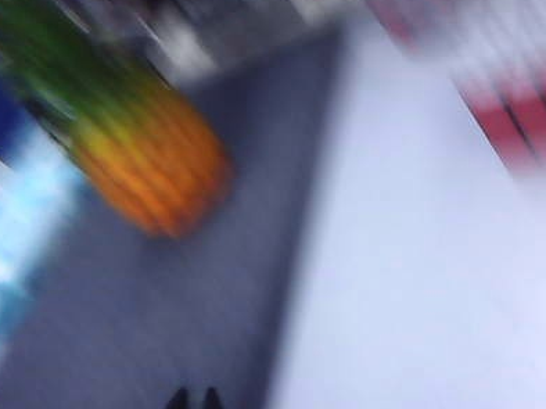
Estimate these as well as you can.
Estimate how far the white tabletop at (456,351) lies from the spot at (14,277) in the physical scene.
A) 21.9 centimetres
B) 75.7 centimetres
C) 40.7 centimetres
C) 40.7 centimetres
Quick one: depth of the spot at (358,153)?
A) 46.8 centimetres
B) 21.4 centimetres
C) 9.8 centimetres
A) 46.8 centimetres
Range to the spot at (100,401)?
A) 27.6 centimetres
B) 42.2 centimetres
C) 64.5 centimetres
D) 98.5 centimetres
B) 42.2 centimetres
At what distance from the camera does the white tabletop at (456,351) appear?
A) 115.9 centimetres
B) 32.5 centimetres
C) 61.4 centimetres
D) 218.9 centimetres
B) 32.5 centimetres
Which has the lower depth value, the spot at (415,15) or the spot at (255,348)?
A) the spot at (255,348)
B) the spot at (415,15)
A) the spot at (255,348)
